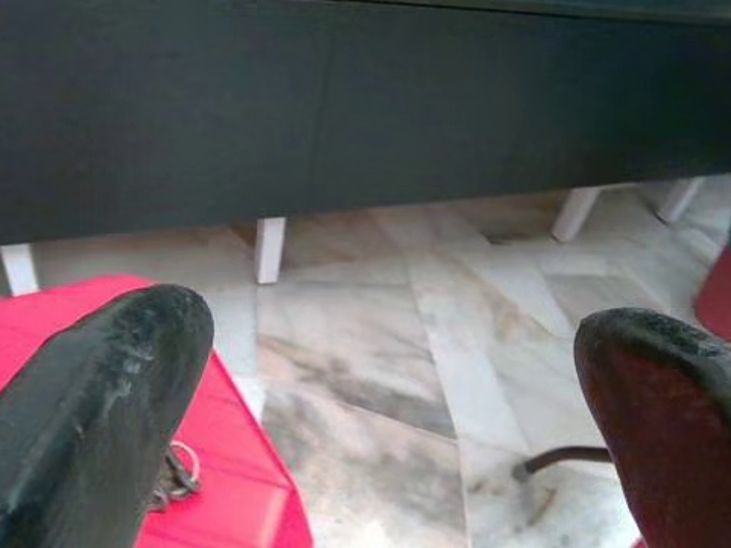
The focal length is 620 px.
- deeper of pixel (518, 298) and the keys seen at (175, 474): pixel (518, 298)
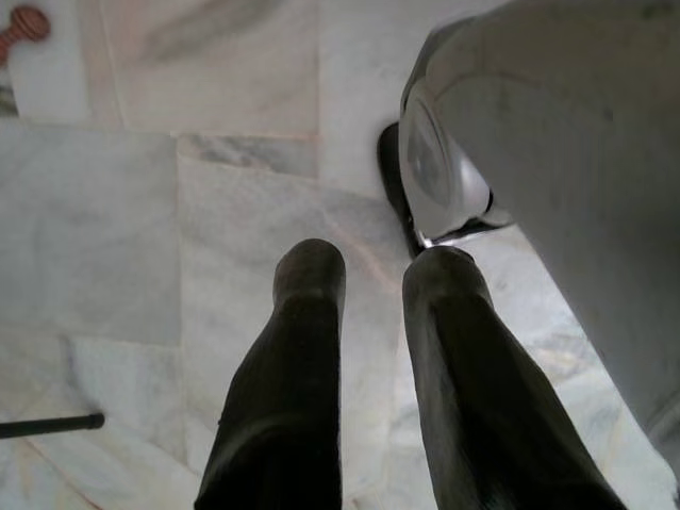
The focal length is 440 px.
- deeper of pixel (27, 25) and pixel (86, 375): pixel (86, 375)
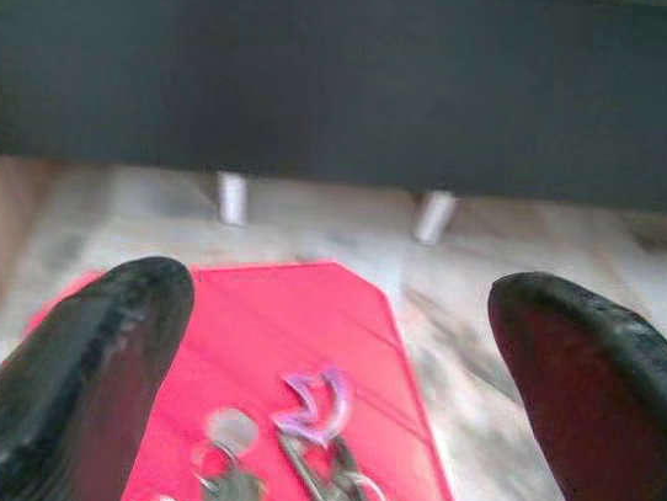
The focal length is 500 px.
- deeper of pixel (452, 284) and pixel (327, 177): pixel (452, 284)
